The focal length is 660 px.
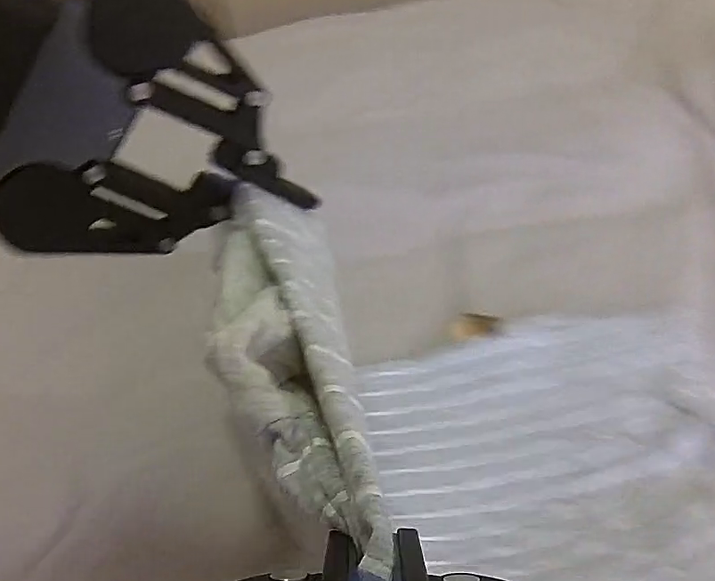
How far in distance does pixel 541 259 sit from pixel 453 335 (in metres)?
0.11

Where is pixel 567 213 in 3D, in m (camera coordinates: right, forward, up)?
(0.186, 0.575, 0.074)

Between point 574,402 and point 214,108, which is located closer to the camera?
point 214,108

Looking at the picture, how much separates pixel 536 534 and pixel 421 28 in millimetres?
871

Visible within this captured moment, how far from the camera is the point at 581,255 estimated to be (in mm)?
527

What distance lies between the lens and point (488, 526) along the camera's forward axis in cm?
35.6

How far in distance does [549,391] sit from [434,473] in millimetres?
99

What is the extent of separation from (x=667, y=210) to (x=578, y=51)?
38.5cm

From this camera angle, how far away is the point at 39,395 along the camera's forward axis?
53.6cm

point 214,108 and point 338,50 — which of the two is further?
point 338,50

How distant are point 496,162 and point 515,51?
313mm

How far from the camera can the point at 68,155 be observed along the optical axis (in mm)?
225

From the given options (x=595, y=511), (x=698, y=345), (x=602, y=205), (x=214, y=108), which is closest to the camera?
(x=214, y=108)

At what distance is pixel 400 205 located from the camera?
0.63 m

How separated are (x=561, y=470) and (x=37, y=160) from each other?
0.33 m

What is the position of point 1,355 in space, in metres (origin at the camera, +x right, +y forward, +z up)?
(-0.355, 0.596, -0.052)

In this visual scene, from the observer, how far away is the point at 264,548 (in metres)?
0.38

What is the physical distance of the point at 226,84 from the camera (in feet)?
0.84

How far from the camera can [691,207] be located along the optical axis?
54.7cm

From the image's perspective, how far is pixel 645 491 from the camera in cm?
35.1

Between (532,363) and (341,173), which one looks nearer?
(532,363)

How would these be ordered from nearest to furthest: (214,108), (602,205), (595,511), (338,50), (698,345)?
(214,108)
(595,511)
(698,345)
(602,205)
(338,50)

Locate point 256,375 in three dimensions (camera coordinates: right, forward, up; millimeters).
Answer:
(-28, 186, -24)
